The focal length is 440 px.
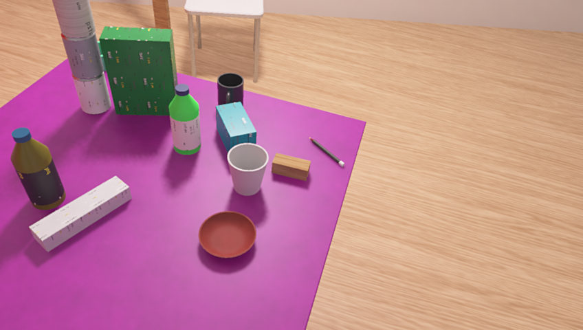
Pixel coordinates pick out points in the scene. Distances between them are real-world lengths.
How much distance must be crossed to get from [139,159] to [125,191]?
134 mm

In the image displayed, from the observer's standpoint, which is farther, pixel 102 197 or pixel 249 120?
pixel 249 120

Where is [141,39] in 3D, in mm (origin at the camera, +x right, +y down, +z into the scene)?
(-350, -293, 1028)

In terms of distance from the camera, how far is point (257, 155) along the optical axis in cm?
100.7

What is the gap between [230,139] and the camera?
41.06 inches

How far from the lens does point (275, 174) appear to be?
41.94 inches

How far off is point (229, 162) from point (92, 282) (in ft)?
1.151

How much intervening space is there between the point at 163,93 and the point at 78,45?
223 mm

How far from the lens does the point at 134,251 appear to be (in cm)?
87.4

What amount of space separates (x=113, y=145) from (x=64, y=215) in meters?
0.256

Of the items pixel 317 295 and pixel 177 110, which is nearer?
pixel 177 110

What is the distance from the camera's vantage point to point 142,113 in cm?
117.0

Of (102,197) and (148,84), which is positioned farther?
(148,84)

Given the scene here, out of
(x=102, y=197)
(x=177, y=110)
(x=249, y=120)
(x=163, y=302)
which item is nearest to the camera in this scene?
(x=163, y=302)

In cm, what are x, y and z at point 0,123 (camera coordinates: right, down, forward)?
(-72.7, -10.4, 110.1)

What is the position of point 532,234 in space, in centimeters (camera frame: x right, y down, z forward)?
(115.1, 33.0, 210.5)

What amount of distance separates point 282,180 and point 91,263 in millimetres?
445

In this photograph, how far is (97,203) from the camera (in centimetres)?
90.5

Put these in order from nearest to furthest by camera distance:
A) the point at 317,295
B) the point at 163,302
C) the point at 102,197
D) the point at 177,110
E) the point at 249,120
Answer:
the point at 163,302 < the point at 102,197 < the point at 177,110 < the point at 249,120 < the point at 317,295

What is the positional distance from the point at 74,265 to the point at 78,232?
0.254ft

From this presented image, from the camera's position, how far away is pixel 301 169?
103.6 cm

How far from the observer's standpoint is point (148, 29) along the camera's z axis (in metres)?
1.063

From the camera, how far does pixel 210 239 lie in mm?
906
